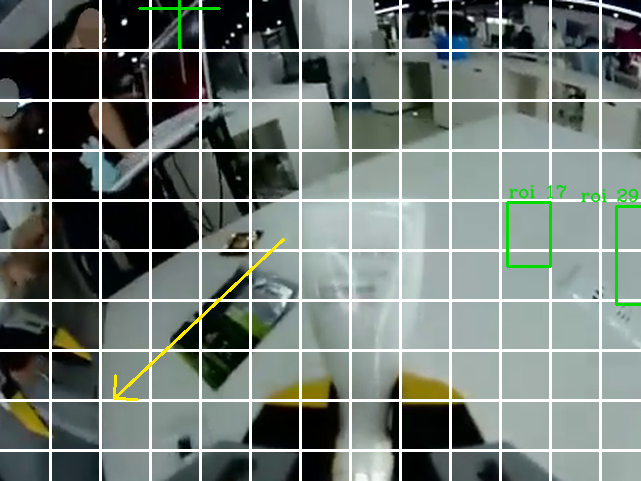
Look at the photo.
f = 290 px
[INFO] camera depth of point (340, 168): 2.2 m
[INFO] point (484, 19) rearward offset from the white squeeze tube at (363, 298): 3.0 m
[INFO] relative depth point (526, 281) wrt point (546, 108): -1.9 m
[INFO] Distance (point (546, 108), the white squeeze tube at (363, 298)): 3.4 m
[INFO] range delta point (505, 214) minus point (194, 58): -0.1 m
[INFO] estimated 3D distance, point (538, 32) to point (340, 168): 4.1 m
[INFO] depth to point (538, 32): 2.5 m
